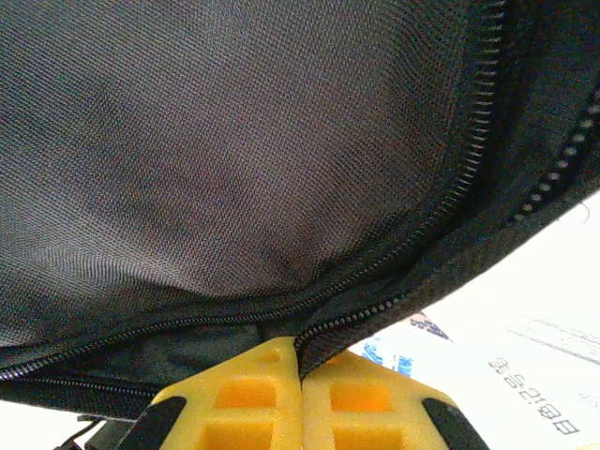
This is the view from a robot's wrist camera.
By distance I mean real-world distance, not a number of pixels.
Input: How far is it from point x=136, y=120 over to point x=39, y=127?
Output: Approx. 2.9 cm.
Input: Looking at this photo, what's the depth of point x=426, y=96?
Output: Approx. 8.7 cm.
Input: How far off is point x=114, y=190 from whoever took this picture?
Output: Approx. 10.9 cm.
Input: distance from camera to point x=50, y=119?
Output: Approx. 10.3 cm.
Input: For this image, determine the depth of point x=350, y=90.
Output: Approx. 9.1 cm.
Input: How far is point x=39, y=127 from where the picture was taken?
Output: Approx. 10.4 cm.
